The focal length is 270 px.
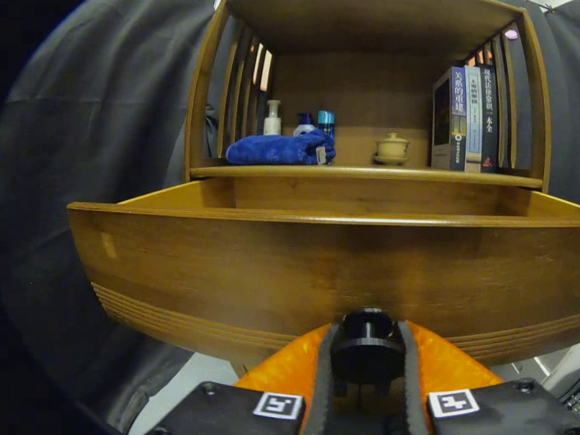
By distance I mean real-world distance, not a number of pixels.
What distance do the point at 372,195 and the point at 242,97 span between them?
39.1 cm

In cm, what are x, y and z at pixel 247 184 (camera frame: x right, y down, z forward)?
(-8.2, -6.9, 49.7)

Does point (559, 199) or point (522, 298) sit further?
point (559, 199)

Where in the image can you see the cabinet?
(530, 102)

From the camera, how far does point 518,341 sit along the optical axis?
0.419ft

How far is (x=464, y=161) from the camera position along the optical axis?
0.425 m

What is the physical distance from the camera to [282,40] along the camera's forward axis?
576 mm

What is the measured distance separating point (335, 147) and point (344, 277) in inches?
24.00

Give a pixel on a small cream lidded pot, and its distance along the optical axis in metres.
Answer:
(393, 149), 0.567 metres

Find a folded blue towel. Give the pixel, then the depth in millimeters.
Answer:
(280, 149), 467 millimeters

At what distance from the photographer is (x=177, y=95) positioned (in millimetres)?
1046

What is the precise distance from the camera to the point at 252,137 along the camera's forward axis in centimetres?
52.5

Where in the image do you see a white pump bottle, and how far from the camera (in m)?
(272, 116), 0.669 m

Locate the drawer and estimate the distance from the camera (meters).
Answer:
[363,265], 0.150 meters

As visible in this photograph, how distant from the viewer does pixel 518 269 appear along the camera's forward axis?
0.402 ft

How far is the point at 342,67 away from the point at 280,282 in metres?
0.726

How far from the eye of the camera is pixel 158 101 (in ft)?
3.101

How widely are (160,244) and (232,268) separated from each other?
0.064 meters

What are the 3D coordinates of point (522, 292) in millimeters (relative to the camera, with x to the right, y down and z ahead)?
(152, 62, 125)

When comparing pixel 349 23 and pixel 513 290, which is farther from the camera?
pixel 349 23

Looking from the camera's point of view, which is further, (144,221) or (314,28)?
(314,28)

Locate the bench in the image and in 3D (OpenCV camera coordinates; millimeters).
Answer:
[363,172], at (95, -69, 343)

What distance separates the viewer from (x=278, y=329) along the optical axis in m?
0.175
